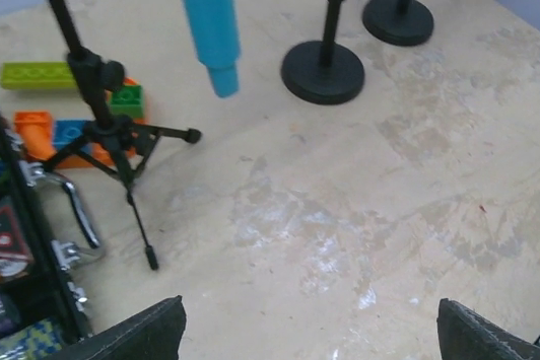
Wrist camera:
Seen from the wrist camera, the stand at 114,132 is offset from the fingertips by 17 centimeters left.
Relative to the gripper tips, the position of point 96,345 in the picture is lower.
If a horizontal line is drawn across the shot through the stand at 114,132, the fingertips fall below it.
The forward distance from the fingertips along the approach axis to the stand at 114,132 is 22 centimeters.
